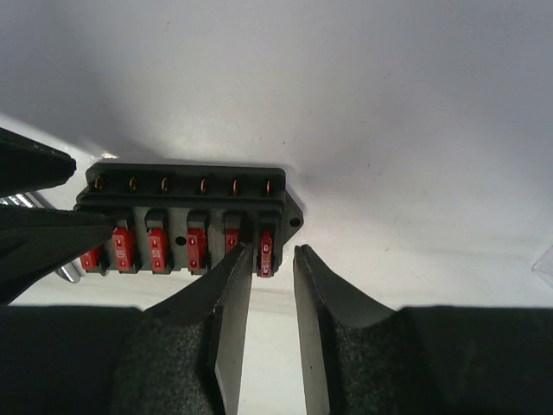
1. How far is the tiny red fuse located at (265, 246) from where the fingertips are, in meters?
0.003 meters
